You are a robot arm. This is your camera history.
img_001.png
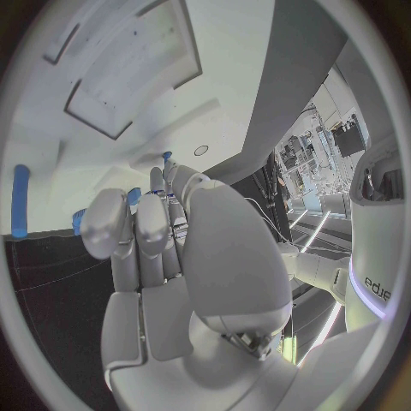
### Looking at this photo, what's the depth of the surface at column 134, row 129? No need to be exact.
8 centimetres.

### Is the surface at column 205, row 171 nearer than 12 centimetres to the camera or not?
No.

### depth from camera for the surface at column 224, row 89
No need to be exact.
8 centimetres.

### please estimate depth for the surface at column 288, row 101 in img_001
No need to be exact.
12 centimetres.

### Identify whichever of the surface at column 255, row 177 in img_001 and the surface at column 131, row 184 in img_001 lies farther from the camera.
The surface at column 255, row 177 in img_001.

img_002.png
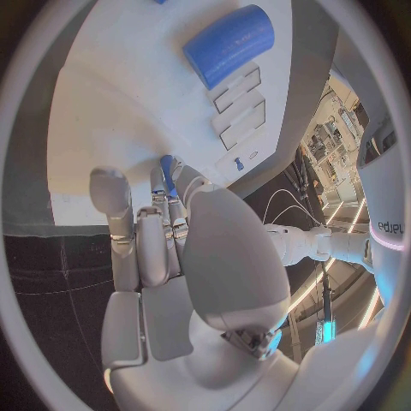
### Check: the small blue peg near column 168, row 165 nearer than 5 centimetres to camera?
No.

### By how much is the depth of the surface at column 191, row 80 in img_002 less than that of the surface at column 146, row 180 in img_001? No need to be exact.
9 centimetres.

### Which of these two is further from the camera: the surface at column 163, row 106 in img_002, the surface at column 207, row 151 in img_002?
The surface at column 207, row 151 in img_002.

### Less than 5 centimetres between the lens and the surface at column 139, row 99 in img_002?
No.

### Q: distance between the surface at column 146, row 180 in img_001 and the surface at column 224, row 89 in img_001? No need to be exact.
15 centimetres.

